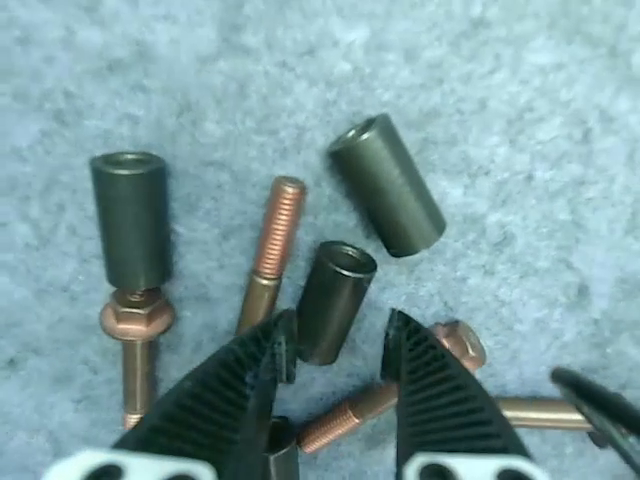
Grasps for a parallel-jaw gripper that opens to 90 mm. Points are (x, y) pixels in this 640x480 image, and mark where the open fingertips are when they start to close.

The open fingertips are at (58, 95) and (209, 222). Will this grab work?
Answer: No

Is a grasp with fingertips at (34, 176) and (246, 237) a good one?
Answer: Yes

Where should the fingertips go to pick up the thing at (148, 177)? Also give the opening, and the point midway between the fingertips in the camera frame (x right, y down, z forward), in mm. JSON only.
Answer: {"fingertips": [[68, 210], [213, 219]], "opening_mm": 40, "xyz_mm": [-53, -7, 126]}

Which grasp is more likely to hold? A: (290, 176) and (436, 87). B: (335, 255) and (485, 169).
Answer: A

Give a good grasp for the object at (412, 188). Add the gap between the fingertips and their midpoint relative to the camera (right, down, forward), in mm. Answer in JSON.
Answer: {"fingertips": [[310, 100], [467, 242]], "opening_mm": 58, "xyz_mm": [17, -17, 120]}

